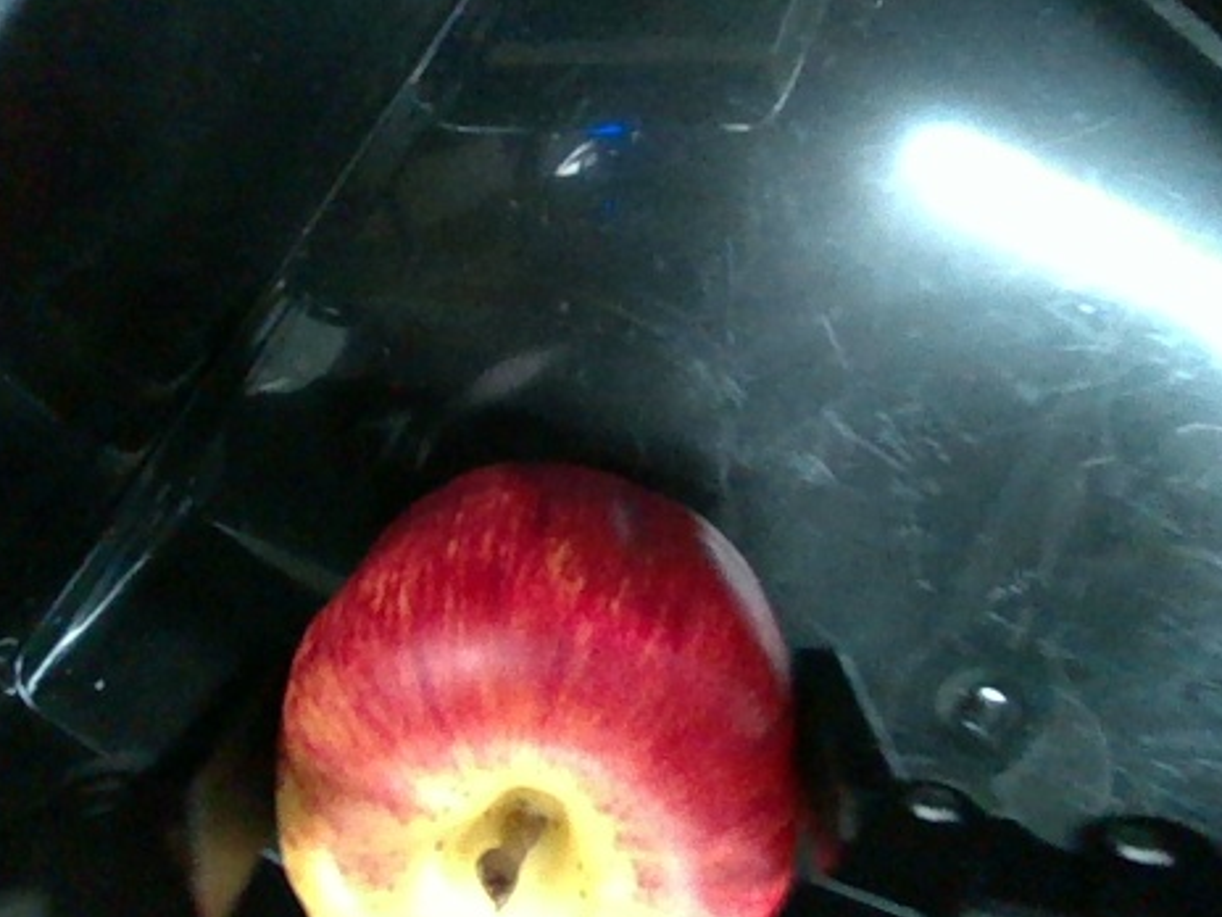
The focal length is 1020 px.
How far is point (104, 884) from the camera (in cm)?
9.1
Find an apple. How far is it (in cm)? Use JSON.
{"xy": [541, 720], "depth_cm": 11.5}
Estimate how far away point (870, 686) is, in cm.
18.7
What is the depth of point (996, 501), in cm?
17.8
